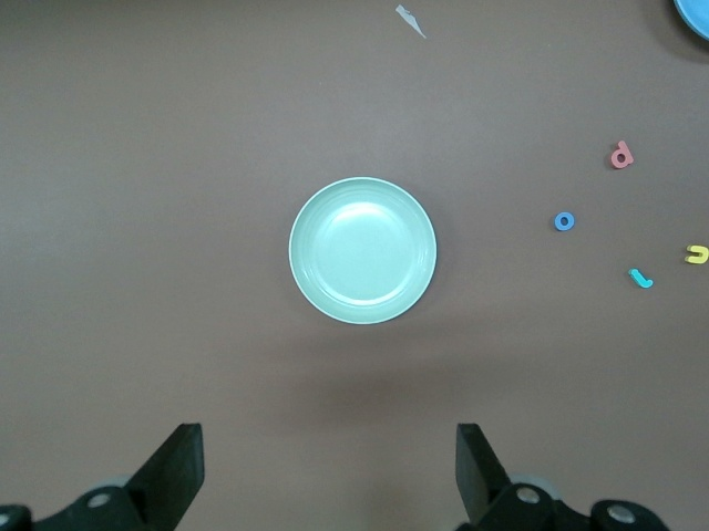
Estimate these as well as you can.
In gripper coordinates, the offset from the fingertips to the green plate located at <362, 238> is 2 cm right, 7 cm up and 43 cm forward.
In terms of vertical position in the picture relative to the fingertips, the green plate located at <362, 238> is further up.
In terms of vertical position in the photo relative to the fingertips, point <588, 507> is further down.
